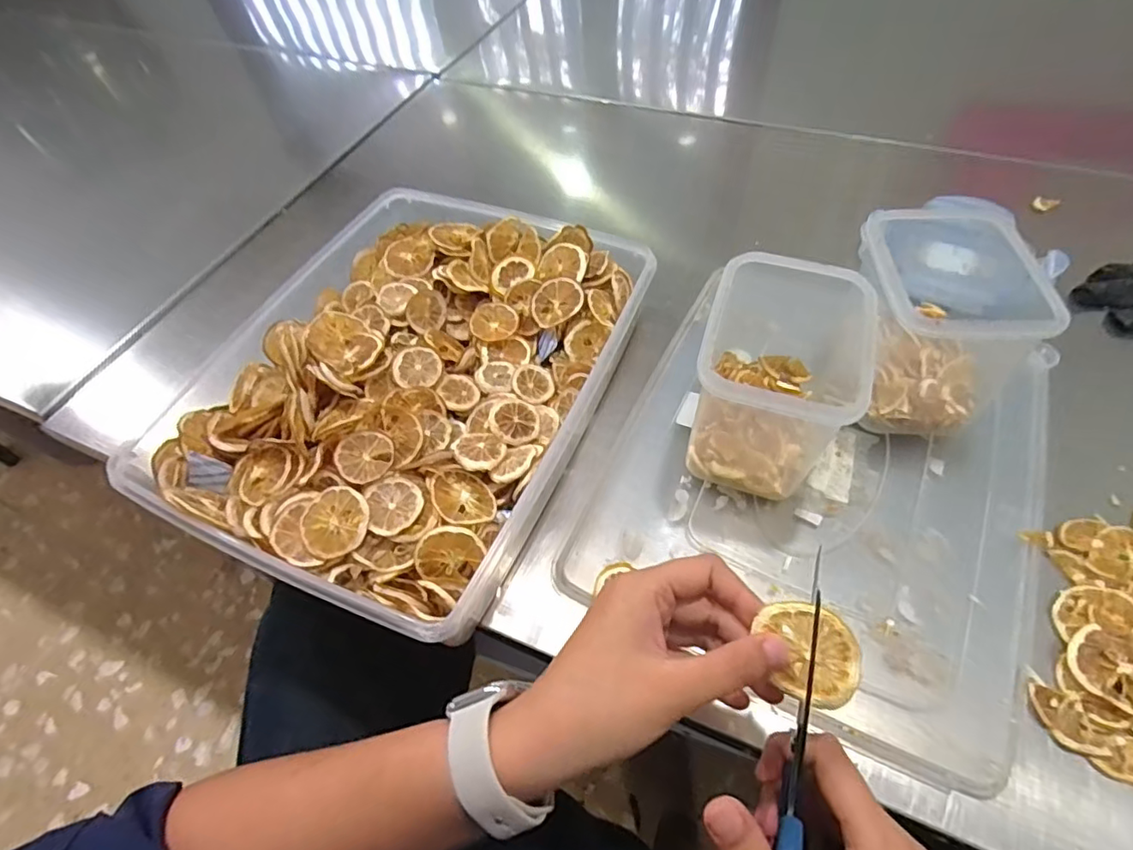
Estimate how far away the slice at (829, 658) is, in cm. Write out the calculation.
Endpoints: (751, 631), (852, 631)
True span: about 4.6 cm
Apparent span = 852 - 751 = 101 px
Focal length: about 560 px
Distance from the camera = focal length * true span / apparent span = 560 * 4.6 / 101 = 25.5 cm
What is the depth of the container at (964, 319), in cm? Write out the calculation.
Endpoints: (948, 204), (947, 433)
True span: about 16.7 cm
Apparent span = sqrt((948 - 947)^2 + (433 - 204)^2) = 229 px
Distance from the camera = focal length * true span / apparent span = 560 * 16.7 / 229 = 40.8 cm
